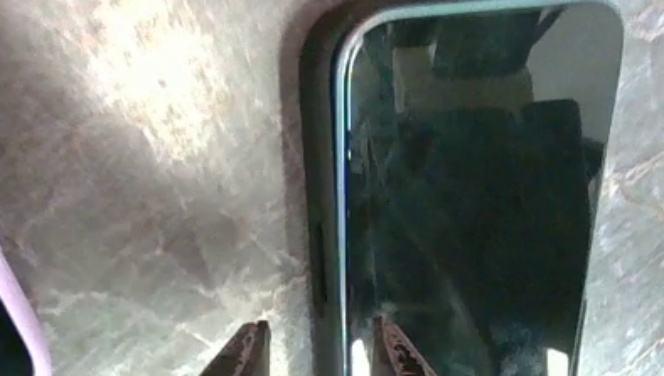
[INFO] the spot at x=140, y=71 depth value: 13.5 centimetres
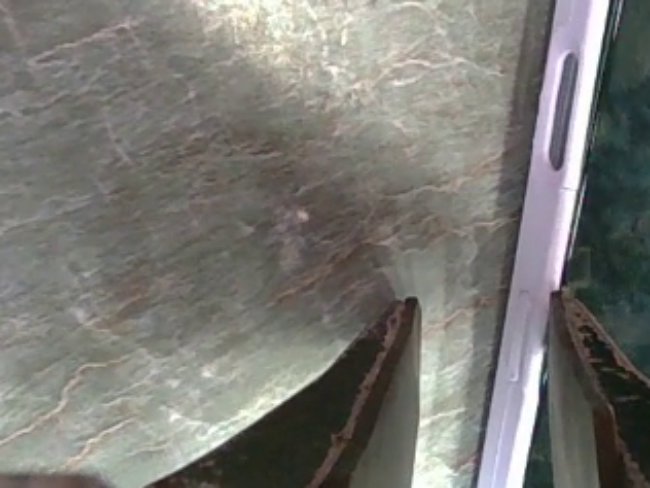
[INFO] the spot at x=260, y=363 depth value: 14.6 centimetres
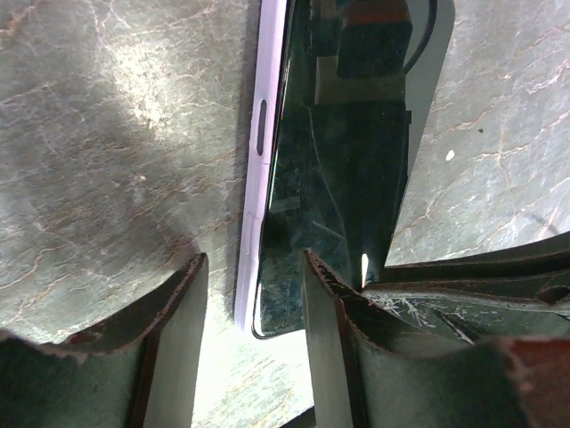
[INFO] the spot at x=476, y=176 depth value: 25.0 centimetres
